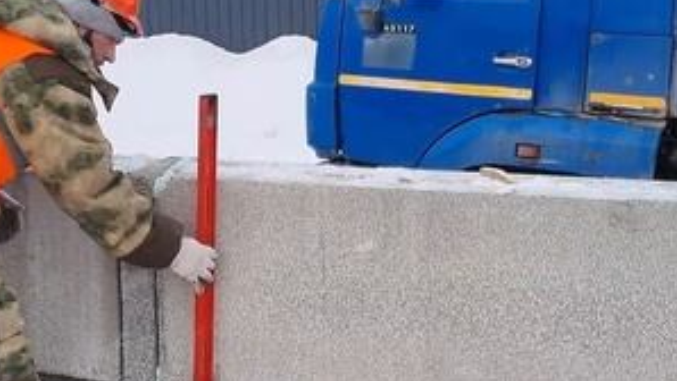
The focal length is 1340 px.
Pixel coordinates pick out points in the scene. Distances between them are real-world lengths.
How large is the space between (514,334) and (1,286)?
1475 millimetres

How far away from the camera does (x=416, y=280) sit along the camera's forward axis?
12.8ft

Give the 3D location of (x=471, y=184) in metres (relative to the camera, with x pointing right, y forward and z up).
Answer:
(0.38, 3.90, 0.02)

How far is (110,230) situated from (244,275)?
543 millimetres

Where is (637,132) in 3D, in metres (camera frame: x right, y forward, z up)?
(1.36, 6.16, 0.26)

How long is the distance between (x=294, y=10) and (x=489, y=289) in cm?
1313

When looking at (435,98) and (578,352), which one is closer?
(578,352)

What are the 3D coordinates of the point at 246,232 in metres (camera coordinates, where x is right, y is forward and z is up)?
(-0.28, 4.06, -0.13)

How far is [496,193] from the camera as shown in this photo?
12.5ft

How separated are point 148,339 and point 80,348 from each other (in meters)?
0.26

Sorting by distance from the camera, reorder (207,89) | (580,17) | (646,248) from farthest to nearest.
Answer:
(207,89) > (580,17) > (646,248)

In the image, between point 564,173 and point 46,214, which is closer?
point 46,214

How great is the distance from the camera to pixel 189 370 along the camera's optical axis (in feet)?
13.8

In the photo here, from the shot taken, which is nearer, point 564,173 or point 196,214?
point 196,214

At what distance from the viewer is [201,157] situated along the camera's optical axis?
13.3 feet

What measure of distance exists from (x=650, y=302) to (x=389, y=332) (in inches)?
29.8

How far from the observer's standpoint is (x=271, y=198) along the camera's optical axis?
4.02m

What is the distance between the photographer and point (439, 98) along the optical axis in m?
6.59

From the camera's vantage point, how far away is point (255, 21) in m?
16.9

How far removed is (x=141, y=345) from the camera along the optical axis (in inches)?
168

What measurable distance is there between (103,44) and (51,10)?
0.86ft

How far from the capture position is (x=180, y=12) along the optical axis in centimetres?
1728

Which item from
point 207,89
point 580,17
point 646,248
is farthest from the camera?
point 207,89
